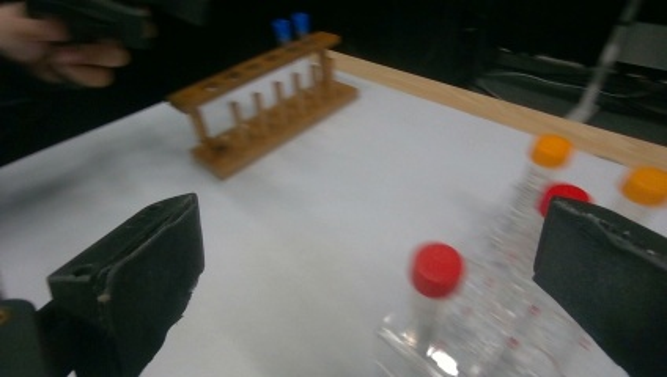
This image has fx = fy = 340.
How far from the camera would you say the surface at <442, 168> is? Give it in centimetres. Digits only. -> 37.3
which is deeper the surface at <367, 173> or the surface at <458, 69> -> surface at <458, 69>
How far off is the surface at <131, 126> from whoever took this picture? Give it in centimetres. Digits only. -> 49.2
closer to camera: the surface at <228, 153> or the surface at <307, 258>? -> surface at <307, 258>
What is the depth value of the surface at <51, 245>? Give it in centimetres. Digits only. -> 33.0
